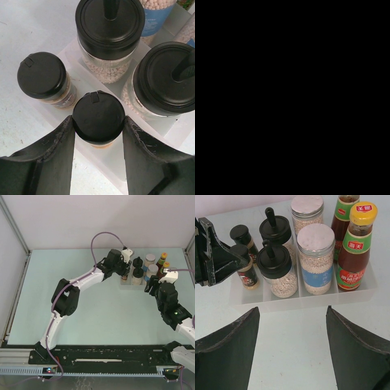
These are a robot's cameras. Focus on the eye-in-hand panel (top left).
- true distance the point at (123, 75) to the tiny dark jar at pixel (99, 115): 12.3 cm
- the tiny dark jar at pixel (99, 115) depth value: 13.2 cm
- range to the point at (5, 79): 25.8 cm
